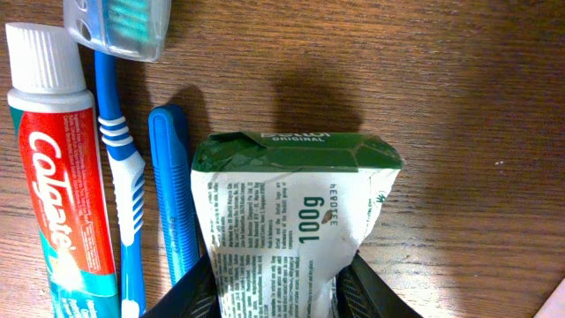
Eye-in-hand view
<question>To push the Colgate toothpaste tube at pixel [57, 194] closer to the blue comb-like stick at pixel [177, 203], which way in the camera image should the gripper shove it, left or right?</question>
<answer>right</answer>
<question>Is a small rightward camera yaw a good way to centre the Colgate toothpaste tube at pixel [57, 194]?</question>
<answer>no</answer>
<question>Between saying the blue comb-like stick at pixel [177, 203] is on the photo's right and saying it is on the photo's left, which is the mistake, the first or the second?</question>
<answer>the first</answer>
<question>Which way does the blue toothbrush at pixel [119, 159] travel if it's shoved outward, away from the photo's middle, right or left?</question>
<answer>left</answer>
